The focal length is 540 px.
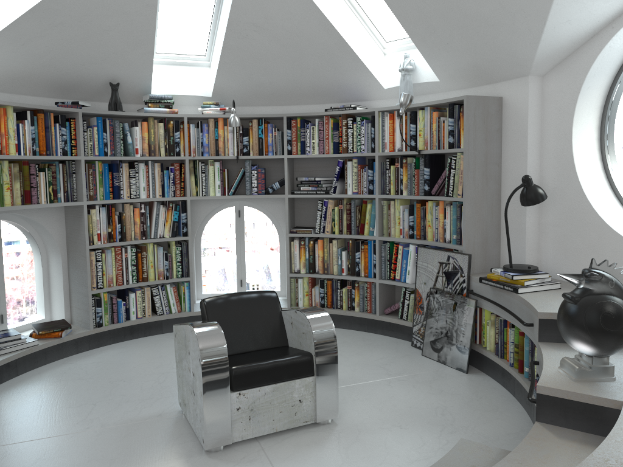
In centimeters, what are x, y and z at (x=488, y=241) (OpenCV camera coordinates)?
(138, 19, 422)

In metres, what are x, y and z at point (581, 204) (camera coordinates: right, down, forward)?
(1.84, -0.09, 3.68)

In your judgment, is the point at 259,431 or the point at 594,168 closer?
the point at 259,431

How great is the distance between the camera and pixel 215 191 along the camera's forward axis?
5.22 metres

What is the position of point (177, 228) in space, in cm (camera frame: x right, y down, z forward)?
(-133, 12, 538)

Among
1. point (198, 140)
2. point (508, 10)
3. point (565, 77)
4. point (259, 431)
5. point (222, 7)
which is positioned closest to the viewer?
point (259, 431)

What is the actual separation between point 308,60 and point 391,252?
189 cm

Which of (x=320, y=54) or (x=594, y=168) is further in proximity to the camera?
(x=320, y=54)

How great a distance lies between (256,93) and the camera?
530 cm

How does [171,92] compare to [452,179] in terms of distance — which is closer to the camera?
[452,179]

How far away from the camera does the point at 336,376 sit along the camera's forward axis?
126 inches

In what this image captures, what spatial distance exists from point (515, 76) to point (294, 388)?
2748 mm

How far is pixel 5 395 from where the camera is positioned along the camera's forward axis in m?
3.72

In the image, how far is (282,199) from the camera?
555cm

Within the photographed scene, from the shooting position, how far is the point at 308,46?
4703mm

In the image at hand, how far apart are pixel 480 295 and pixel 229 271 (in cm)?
2722

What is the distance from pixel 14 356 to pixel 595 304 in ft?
12.8

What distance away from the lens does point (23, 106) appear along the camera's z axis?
4.08 metres

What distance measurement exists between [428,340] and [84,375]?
2674mm

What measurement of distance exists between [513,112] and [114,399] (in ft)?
11.5

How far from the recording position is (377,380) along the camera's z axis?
3864 millimetres

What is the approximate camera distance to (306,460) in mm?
2827

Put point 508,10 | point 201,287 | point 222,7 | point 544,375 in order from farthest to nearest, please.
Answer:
point 201,287
point 222,7
point 508,10
point 544,375
